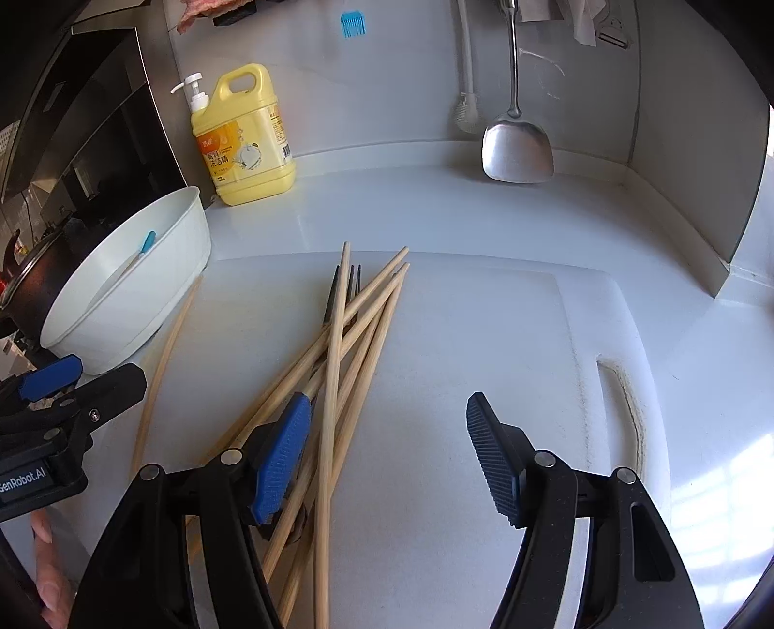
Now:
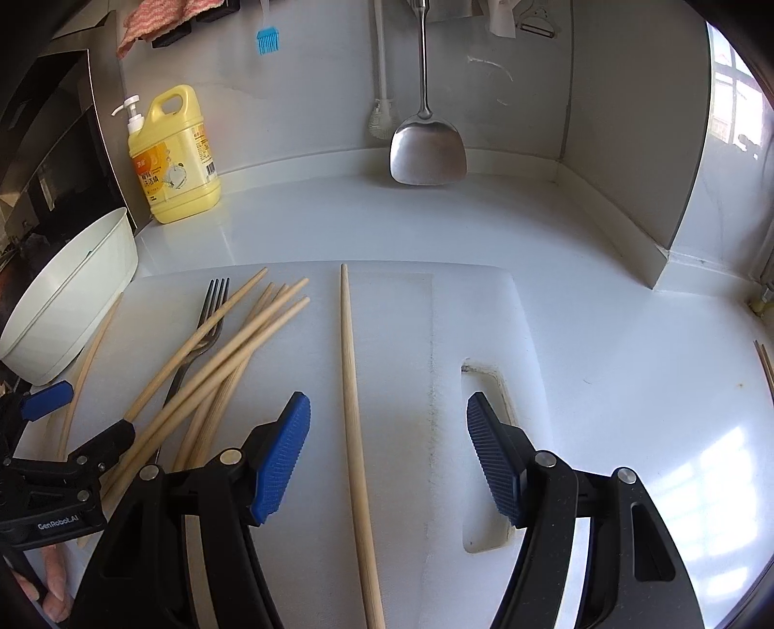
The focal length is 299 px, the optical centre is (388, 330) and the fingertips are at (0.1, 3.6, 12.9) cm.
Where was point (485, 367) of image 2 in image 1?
[609, 363]
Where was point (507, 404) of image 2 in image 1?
[628, 394]
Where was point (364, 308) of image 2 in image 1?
[496, 301]
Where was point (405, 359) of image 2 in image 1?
[552, 353]
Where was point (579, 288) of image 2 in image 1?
[661, 293]
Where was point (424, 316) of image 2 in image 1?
[558, 313]
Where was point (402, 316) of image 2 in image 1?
[539, 313]
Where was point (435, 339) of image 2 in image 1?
[572, 335]
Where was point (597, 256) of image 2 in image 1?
[669, 263]
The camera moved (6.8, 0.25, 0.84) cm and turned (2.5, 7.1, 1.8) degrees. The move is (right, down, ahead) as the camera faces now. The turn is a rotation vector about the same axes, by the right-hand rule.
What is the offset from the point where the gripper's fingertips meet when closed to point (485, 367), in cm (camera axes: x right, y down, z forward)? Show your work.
In image 1: (609, 363)
Lens distortion: too large to triangulate
Depth by eye ≈ 15.2 cm
Right of the camera ≈ 5.1 cm
Down from the camera ≈ 2.0 cm
Offset = (right, down, depth) − fingertips = (5.1, 2.0, 15.2) − (0.1, 3.6, 12.9) = (5.0, -1.6, 2.3) cm
Between the fingers? no
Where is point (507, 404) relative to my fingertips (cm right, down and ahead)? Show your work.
In image 1: (628, 394)
Lens distortion: too large to triangulate
Depth by eye ≈ 13.6 cm
Right of the camera ≈ 5.9 cm
Down from the camera ≈ 3.6 cm
Offset = (right, down, depth) − fingertips = (5.9, 3.6, 13.6) − (0.1, 3.6, 12.9) = (5.8, 0.0, 0.7) cm
Between the fingers? no
